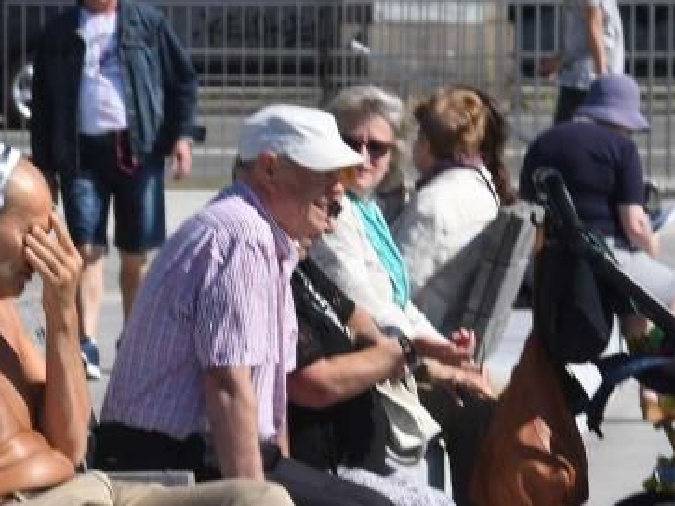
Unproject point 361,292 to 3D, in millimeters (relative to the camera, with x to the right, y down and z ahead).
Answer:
(60, 99, 17368)

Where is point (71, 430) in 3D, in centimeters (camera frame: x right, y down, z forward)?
(-52, 34, 1362)

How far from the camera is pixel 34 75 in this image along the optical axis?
2841 cm

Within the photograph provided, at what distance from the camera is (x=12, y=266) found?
13.1 meters

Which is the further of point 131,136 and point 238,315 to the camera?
point 131,136

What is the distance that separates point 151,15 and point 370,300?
11563 millimetres

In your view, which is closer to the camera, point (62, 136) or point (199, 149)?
point (62, 136)

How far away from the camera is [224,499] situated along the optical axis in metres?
13.2

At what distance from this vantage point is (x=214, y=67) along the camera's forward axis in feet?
153

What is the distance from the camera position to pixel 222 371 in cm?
1463

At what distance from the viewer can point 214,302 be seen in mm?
14647

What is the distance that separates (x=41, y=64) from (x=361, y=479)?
12601mm

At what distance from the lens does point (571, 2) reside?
38.1 metres

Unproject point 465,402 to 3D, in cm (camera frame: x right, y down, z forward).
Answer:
(35, 41, 1926)

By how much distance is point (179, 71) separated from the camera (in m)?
28.8

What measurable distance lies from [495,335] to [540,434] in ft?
7.48

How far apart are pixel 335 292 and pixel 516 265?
8.98ft

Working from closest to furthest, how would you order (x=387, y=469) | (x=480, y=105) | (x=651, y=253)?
(x=387, y=469) < (x=480, y=105) < (x=651, y=253)

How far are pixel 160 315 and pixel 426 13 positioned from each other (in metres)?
32.9

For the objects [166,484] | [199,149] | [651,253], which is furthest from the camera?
[199,149]

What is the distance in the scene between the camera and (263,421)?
49.4ft

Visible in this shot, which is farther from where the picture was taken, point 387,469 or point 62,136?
point 62,136

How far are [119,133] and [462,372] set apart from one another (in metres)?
10.9
